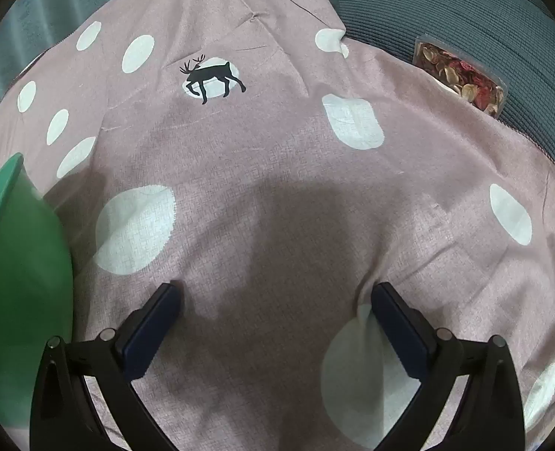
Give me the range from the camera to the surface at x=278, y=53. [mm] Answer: approximately 228 mm
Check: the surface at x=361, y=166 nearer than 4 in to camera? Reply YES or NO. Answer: NO
